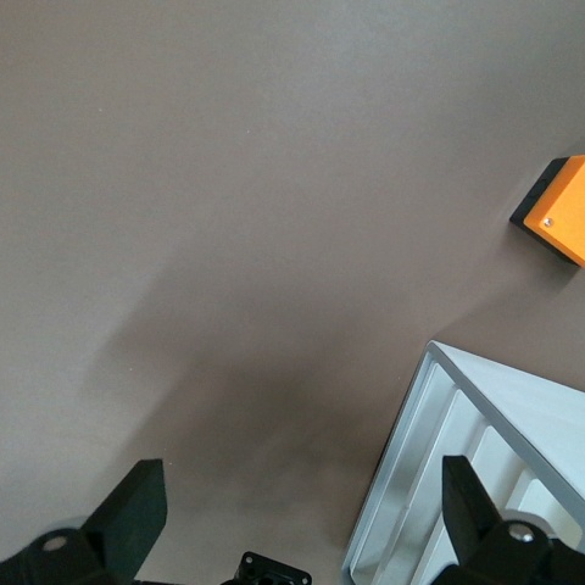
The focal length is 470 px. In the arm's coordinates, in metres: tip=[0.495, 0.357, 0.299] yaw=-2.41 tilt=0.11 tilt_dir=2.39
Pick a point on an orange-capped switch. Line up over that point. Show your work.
Orange-capped switch: at (581, 207)
Spot straight below the gripper: (317, 287)
Offset right in the picture ≈ 0.222 m
Offset up in the picture ≈ 0.076 m
Picture right, in the arm's axes = (cos(yaw), sin(yaw)) = (cos(-2.41), sin(-2.41)) = (-0.744, -0.668)
Picture up, in the arm's axes = (-sin(yaw), cos(yaw)) = (0.668, -0.744)
Move = offset right × picture right + offset up × picture up = 0.222 × (-0.744, -0.668) + 0.076 × (0.668, -0.744) = (-0.114, -0.205) m
New position = tip + move = (0.495, 0.357) + (-0.114, -0.205) = (0.381, 0.152) m
Length of the move = √((-0.114)² + (-0.205)²) = 0.235 m
Lined up before moving (within 0.02 m)? 0.235 ≥ 0.02, so no
